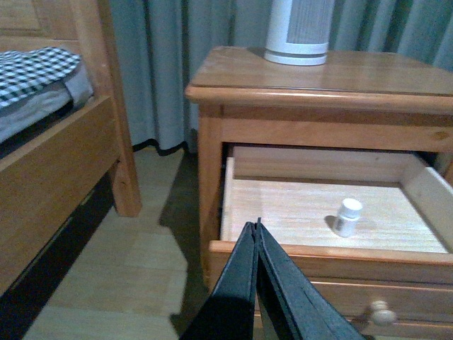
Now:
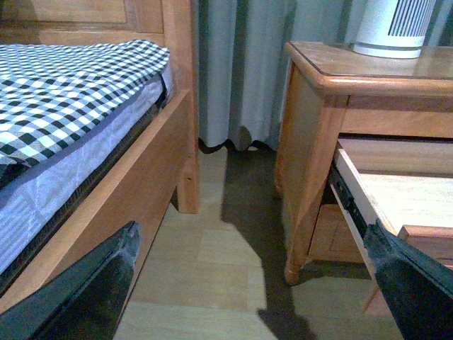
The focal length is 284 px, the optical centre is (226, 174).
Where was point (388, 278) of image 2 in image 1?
on the gripper
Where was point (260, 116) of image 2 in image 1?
hidden
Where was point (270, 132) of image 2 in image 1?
hidden
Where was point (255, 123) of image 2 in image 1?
hidden
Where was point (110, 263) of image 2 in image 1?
on the gripper
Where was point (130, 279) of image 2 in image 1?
on the gripper
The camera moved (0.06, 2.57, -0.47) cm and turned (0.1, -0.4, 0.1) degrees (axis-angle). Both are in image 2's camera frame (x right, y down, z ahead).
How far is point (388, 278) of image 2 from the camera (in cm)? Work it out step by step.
In image 1: it moves with the camera, so can't triangulate
Depth ≈ 8.8 cm
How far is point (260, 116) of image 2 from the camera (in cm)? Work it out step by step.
In image 1: hidden, so can't triangulate
Depth ≈ 109.4 cm
